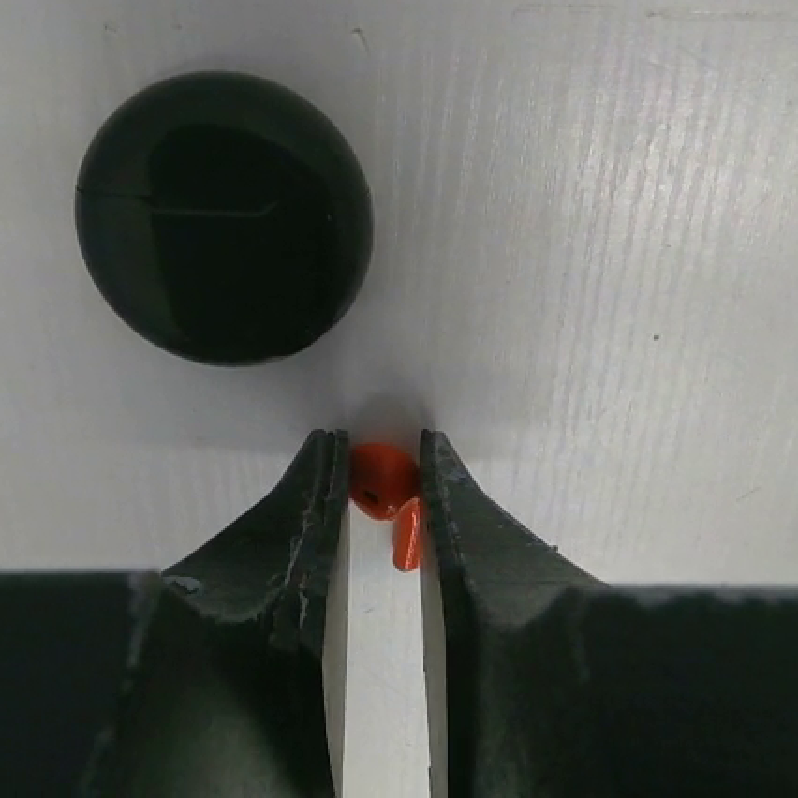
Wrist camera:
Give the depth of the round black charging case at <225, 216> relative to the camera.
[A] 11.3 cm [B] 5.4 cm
A
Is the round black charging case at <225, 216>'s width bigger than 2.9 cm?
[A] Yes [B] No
A
